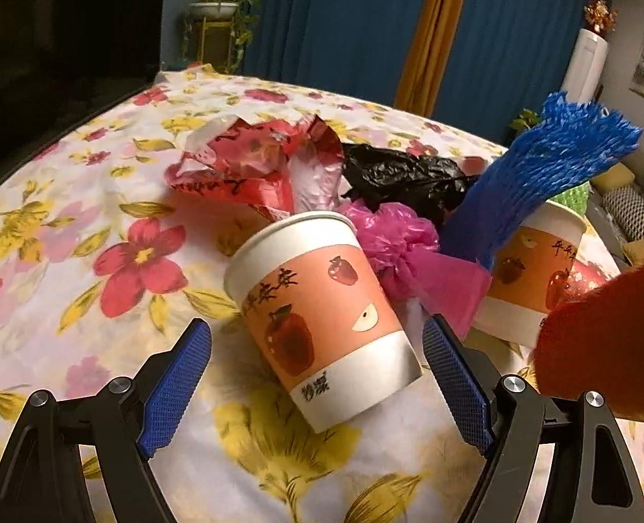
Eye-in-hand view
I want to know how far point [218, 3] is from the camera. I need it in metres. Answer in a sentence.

The range from the camera to point [218, 3] is 1.288 m.

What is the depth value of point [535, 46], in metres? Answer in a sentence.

Relative to the camera, point [535, 46] sits at a depth of 1.950 m.

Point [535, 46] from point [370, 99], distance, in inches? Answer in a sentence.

Between point [535, 46] and point [370, 99], the distance is 72.2 in.

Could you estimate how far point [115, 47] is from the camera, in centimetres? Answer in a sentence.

In camera coordinates, point [115, 47] has a depth of 89.2 cm.

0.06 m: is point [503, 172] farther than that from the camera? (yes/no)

Yes

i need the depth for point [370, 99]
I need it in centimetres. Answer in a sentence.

Along the camera's viewing axis, point [370, 99] is 268.4 cm out.

